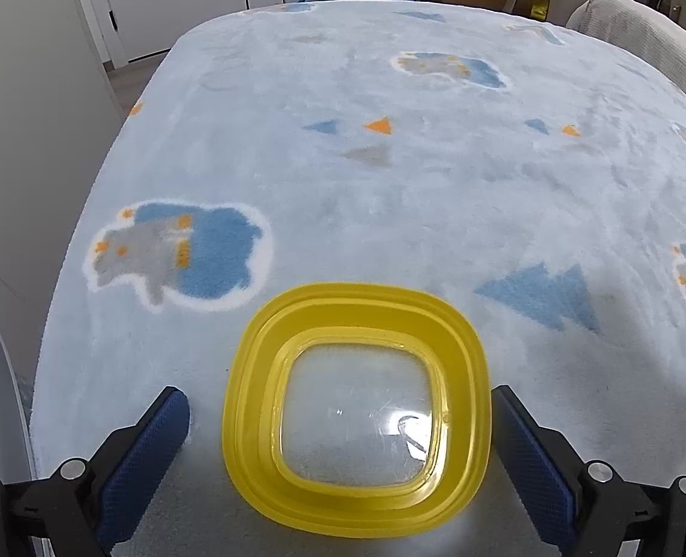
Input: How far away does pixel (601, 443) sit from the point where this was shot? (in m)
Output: 0.097 meters
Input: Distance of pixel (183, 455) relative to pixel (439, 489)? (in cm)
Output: 7.8 centimeters
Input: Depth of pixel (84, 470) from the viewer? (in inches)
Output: 2.3 inches
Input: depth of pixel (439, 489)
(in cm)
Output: 8.8 centimeters
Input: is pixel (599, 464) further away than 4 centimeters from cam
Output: yep
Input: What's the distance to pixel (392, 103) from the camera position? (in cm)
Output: 20.0 centimeters
